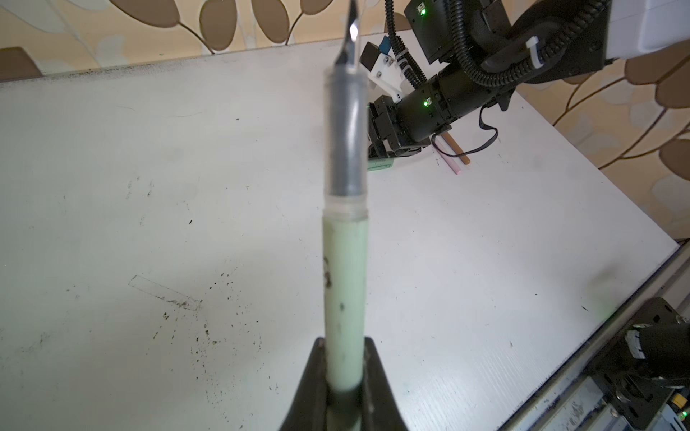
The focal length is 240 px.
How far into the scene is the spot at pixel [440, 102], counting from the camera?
27.3 cm.

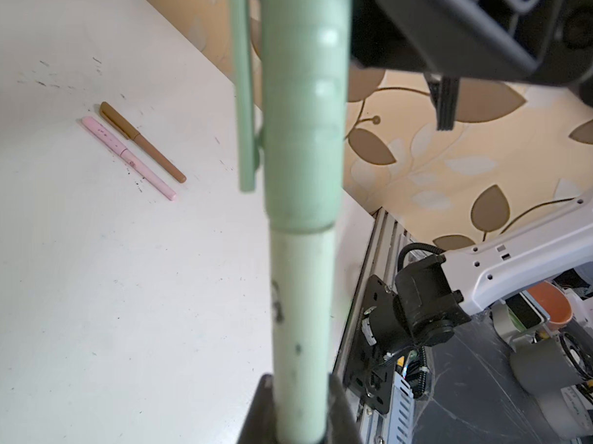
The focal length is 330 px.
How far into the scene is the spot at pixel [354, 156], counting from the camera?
70.9 cm.

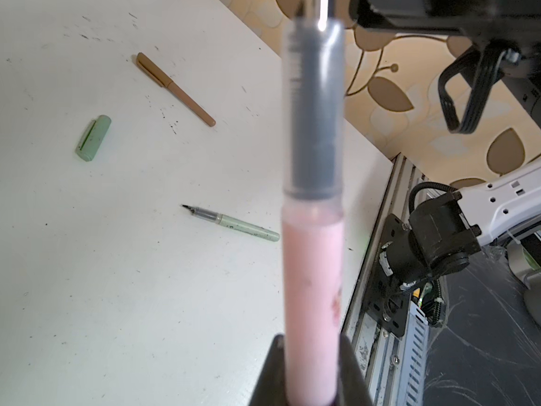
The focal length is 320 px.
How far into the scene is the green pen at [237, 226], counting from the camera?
39.8 cm.

